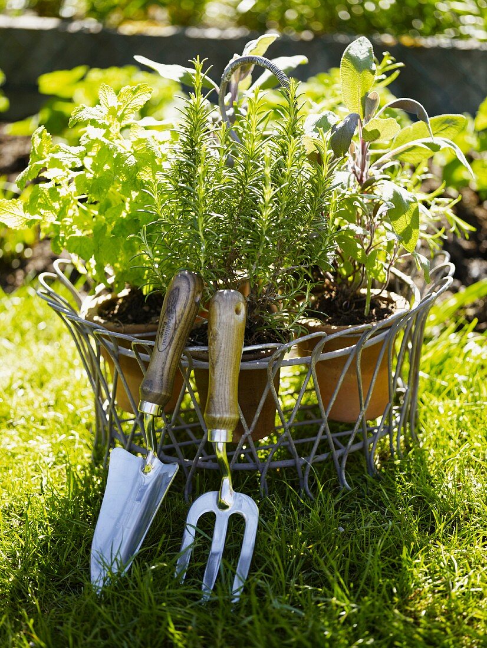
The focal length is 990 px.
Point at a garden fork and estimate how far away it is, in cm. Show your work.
Location: (222, 435)
Endpoints: (207, 598), (227, 290)
Apparent size = √((227 - 207)² + (598 - 290)²) = 309 px
Real size ≈ 28.2 cm
Depth = focal length × real size / apparent size = 990 × 28.2 / 309 = 90.3 cm
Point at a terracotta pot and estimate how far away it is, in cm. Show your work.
Location: (350, 378)
Endpoints: (350, 325), (350, 422)
Apparent size = 422 - 325 = 97 px
Real size ≈ 10.4 cm
Depth = focal length × real size / apparent size = 990 × 10.4 / 97 = 106.1 cm
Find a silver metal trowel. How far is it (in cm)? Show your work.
Location: (145, 472)
Endpoints: (98, 589), (189, 273)
Apparent size = √((189 - 98)² + (589 - 273)²) = 329 px
Real size ≈ 31.5 cm
Depth = focal length × real size / apparent size = 990 × 31.5 / 329 = 94.8 cm
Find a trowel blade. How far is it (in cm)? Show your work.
Location: (127, 512)
Endpoints: (97, 589), (154, 458)
Apparent size = √((154 - 97)² + (589 - 458)²) = 143 px
Real size ≈ 13.9 cm
Depth = focal length × real size / apparent size = 990 × 13.9 / 143 = 96.2 cm
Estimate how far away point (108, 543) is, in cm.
94.4
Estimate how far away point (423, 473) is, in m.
1.064
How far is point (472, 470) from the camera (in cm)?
107.1
